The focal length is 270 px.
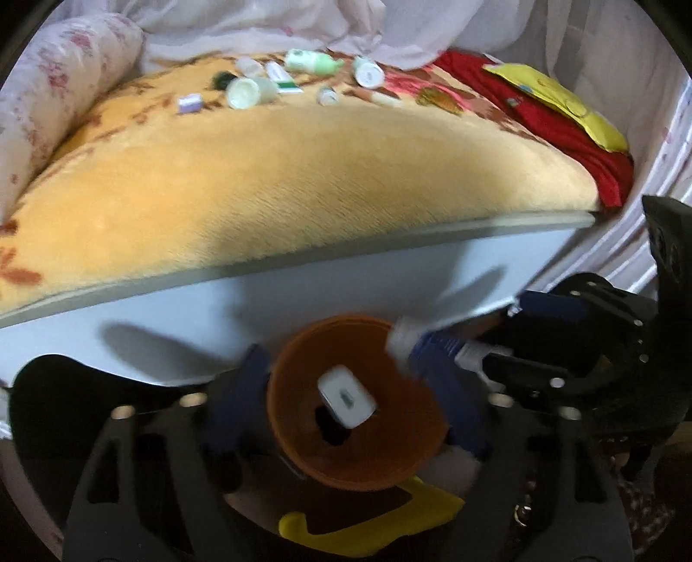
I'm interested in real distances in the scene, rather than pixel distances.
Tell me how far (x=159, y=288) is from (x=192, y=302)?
3.12 inches

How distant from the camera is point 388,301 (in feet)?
1.266

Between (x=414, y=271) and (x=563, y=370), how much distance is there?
246mm

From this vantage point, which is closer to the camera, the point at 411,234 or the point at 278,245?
the point at 278,245

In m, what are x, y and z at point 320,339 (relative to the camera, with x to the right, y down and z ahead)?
(-0.040, 0.085, 0.381)

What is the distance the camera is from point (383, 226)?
0.189 m

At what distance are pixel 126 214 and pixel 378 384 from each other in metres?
0.490

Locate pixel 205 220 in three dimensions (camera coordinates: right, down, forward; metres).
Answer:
(-0.087, -0.037, 0.143)

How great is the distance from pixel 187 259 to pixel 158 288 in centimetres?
4.4

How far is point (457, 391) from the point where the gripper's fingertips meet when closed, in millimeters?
61

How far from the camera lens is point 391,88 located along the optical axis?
373 millimetres

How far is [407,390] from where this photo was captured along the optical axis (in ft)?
1.371

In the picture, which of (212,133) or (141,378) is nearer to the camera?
(212,133)

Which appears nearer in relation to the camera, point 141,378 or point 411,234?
point 411,234

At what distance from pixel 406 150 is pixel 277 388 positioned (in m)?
0.303

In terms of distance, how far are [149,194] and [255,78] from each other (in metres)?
0.200

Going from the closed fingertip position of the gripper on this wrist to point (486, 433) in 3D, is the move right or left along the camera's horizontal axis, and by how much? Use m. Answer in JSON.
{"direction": "right", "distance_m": 0.042}

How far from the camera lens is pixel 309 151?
159mm

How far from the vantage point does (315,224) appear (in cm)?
17.2

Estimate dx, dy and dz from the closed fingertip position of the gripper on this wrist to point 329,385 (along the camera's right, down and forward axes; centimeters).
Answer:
(-3.8, 17.3, 36.9)

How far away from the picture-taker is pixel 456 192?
0.633 feet

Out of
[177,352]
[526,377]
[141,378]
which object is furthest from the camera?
[141,378]

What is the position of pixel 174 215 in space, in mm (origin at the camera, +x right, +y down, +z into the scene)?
(-107, -40, 134)

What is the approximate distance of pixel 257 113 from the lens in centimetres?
19.2

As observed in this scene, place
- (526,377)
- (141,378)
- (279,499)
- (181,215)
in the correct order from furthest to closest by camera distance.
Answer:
(279,499) → (141,378) → (181,215) → (526,377)

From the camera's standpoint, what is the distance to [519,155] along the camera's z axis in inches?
8.78

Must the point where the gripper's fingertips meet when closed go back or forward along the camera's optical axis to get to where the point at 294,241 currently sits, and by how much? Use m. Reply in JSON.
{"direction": "forward", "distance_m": 0.044}
